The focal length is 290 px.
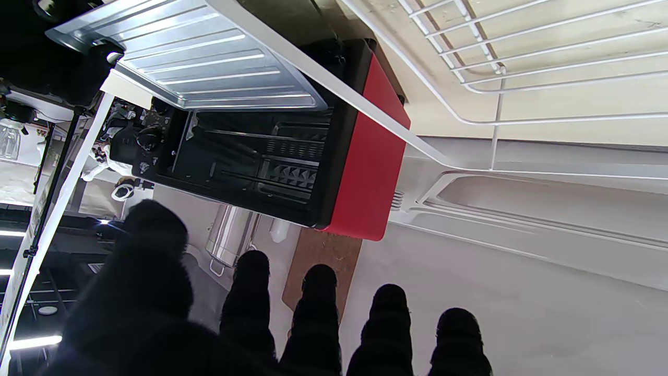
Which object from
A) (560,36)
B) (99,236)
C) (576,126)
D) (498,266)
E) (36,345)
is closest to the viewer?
(560,36)

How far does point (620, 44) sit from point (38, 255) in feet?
4.589

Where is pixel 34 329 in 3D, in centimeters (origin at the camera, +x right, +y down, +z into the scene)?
(-261.6, 122.7, 253.7)

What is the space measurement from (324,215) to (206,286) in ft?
2.230

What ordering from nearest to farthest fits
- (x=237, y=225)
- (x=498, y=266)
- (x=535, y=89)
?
(x=535, y=89), (x=498, y=266), (x=237, y=225)

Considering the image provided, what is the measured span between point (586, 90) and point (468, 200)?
0.228 metres

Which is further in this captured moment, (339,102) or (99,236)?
(99,236)

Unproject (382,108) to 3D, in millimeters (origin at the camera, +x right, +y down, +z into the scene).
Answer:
(63, -88, 293)

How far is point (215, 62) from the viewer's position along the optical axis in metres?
0.253

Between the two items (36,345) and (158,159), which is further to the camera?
(36,345)

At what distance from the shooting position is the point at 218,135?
0.424 m

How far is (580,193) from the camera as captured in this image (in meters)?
0.392

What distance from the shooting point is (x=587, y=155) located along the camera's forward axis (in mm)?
390

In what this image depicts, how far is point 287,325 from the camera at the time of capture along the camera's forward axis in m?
0.596

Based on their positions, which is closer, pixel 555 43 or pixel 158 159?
pixel 555 43

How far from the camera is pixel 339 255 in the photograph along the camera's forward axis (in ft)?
1.791

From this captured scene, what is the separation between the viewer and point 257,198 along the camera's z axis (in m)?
0.275

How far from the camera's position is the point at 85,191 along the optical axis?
132.20 inches

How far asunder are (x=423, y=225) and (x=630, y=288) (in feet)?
0.849

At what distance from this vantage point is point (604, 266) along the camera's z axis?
364mm

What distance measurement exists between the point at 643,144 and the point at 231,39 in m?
0.490

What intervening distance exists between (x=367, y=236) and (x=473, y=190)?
0.245m

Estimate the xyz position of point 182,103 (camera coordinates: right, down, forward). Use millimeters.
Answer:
(-177, -116, 362)
